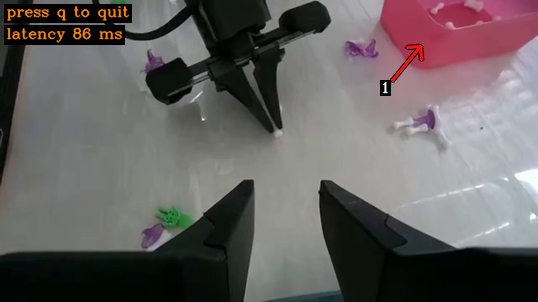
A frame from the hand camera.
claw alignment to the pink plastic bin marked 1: Right by 6.7 in and up by 2.2 in.
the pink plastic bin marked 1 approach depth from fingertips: 9.8 in.
